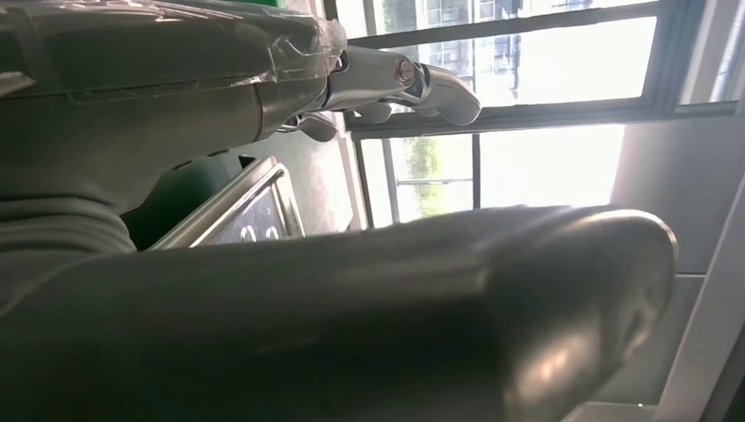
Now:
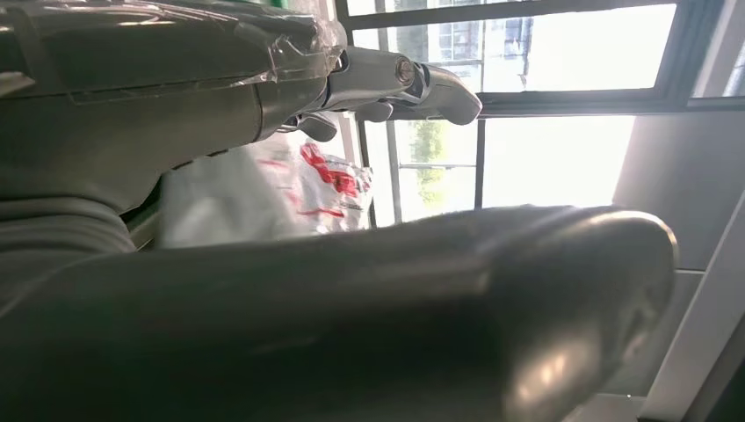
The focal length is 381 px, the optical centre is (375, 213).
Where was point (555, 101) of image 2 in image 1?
[547, 113]
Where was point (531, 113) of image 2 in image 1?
[523, 126]
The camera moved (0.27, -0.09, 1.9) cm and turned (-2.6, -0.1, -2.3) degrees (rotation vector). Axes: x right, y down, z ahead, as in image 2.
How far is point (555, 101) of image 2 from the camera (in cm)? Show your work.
In image 1: (547, 113)
Lens distortion: small
Corrected for the turn = (547, 113) rotated by (2.6, 0.1, 2.3) degrees = (554, 101)
Disparity in x = 554 − 555 = -1 px, too small to triangulate
Depth ≈ 198.9 cm
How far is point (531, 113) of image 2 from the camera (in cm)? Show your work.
In image 1: (523, 126)
Lens distortion: small
Corrected for the turn = (523, 126) rotated by (2.6, 0.1, 2.3) degrees = (529, 114)
Disparity in x = 529 − 531 = -2 px, too small to triangulate
Depth ≈ 202.1 cm
